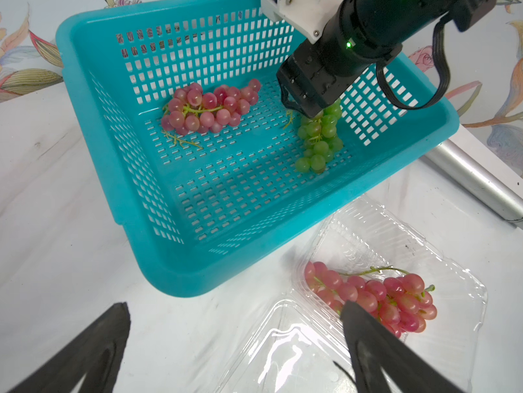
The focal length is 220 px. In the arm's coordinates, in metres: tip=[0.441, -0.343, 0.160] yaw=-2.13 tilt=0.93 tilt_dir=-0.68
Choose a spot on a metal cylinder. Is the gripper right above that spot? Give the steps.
Metal cylinder: at (483, 183)
Where the gripper would land: (213, 310)
Error right in the picture ≈ 0.379 m
Error up in the picture ≈ 0.151 m
Picture right, in the arm's axes = (cos(yaw), sin(yaw)) = (cos(-2.13), sin(-2.13)) = (-0.531, -0.848)
Picture up, in the arm's axes = (-sin(yaw), cos(yaw)) = (0.848, -0.531)
Move = error right · picture right + error up · picture up = 0.379 · (-0.531, -0.848) + 0.151 · (0.848, -0.531) = (-0.073, -0.402) m
Goal = tip + move = (0.441, -0.343) + (-0.073, -0.402) = (0.368, -0.745) m
Length of the move = √((-0.073)² + (-0.402)²) = 0.409 m
Lined up (within 0.02 m)? 0.409 ≥ 0.02, so no
